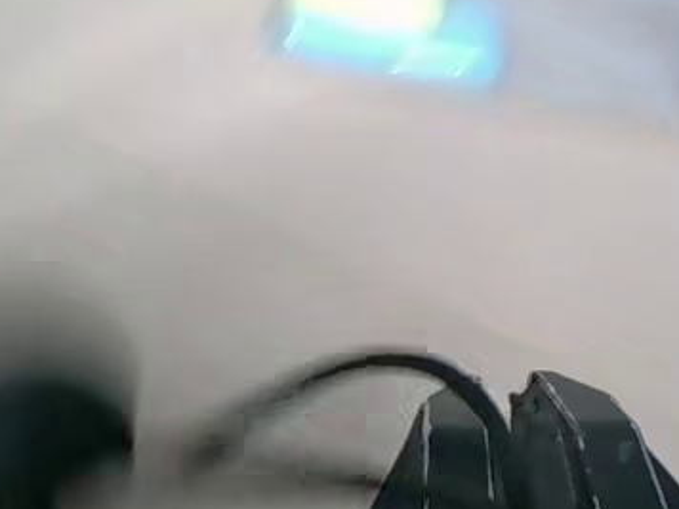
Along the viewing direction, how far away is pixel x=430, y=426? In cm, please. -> 7.8 cm
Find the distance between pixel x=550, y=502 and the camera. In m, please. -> 0.067 m
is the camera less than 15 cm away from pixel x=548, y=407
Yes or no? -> Yes
